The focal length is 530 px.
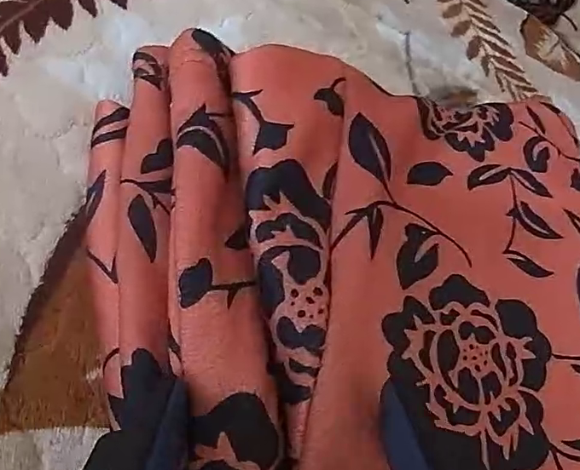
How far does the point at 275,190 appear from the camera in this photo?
5.62 inches

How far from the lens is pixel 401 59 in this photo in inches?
12.54

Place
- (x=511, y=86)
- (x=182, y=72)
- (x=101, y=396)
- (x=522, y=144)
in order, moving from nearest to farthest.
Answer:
(x=101, y=396)
(x=182, y=72)
(x=522, y=144)
(x=511, y=86)

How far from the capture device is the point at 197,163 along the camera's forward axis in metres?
0.14

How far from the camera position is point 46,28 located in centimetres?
18.4

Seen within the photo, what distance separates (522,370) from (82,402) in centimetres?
13.8

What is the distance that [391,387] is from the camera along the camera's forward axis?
111mm

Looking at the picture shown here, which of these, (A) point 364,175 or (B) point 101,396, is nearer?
(B) point 101,396

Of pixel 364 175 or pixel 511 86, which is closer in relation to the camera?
pixel 364 175

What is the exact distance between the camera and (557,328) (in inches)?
6.76

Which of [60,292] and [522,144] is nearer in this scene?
[60,292]

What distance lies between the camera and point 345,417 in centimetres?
11.8

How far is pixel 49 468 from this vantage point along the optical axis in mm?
122

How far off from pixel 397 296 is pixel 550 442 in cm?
7.3

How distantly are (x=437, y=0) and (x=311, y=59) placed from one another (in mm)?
287

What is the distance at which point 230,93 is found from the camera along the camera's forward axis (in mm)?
164

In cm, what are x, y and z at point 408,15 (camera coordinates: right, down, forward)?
(8.6, -15.9, 34.9)

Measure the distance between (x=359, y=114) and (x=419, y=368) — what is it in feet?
0.30

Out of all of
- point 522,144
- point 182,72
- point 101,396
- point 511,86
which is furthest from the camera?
point 511,86

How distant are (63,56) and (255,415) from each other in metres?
0.15

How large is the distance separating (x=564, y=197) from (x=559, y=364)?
0.279ft

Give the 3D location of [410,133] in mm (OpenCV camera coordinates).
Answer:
(48, -40, 201)

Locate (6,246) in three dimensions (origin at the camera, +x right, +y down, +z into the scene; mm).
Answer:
(-87, 3, 144)
